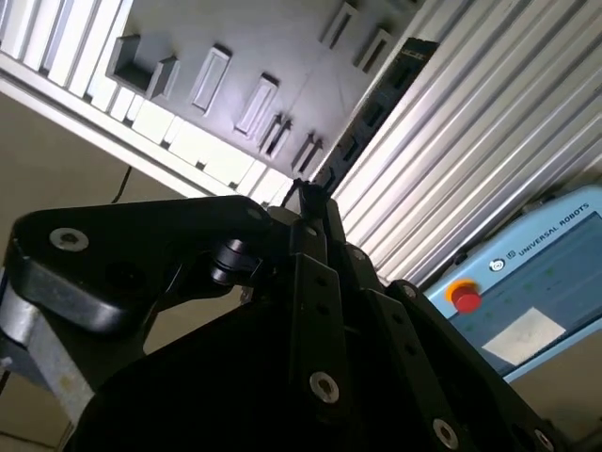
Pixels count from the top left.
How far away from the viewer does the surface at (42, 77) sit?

338 millimetres

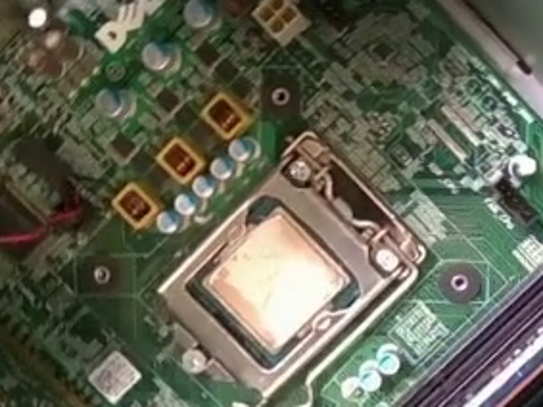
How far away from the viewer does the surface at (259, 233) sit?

222 millimetres

